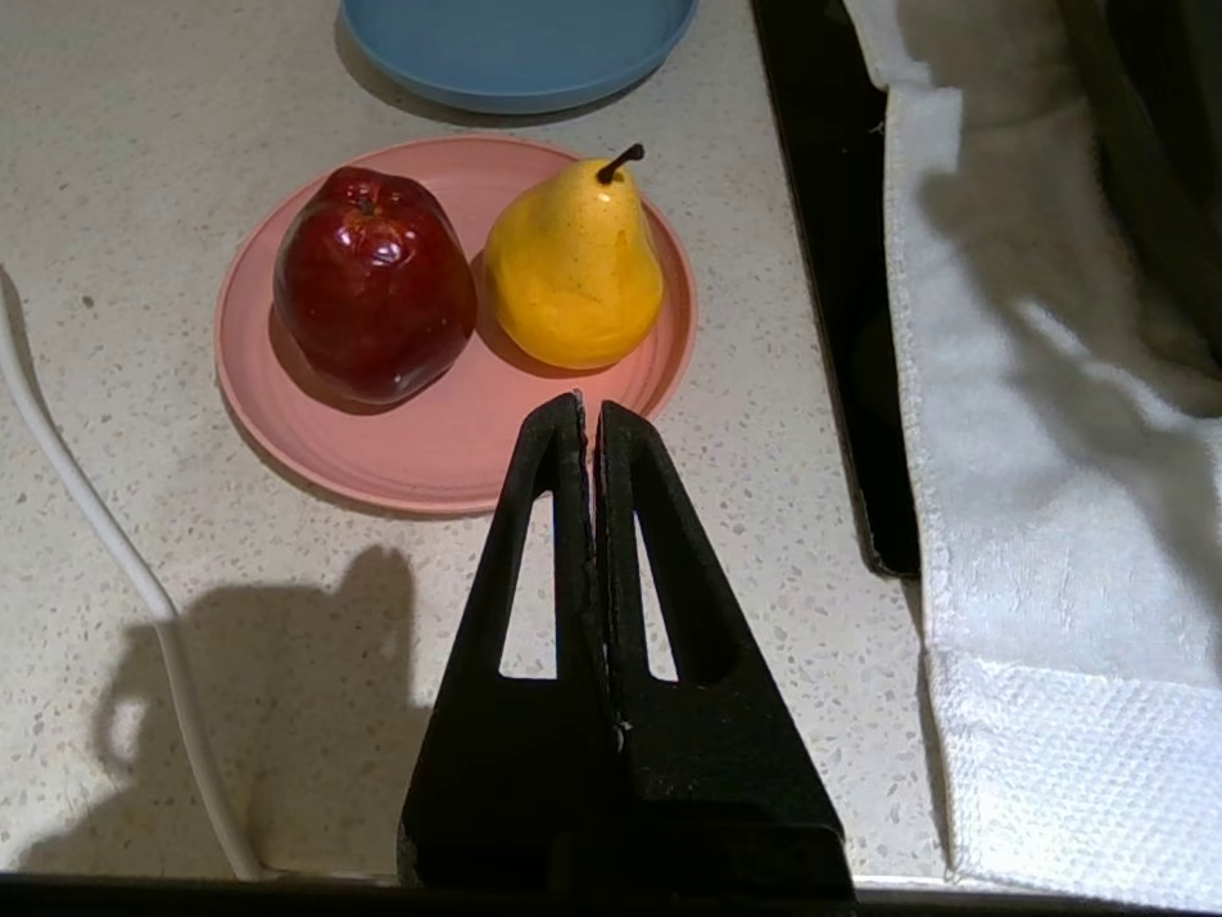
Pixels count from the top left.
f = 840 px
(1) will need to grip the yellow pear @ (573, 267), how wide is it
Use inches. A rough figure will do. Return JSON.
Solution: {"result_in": 3}
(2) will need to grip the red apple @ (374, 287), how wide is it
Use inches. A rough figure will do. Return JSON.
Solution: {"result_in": 3}
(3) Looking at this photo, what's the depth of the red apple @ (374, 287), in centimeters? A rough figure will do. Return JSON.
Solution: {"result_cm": 28}
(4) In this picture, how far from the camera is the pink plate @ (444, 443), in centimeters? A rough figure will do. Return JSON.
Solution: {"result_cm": 33}
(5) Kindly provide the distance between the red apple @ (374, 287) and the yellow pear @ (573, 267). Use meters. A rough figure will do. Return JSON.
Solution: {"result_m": 0.08}
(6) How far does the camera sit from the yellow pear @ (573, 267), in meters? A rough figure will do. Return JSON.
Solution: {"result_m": 0.31}
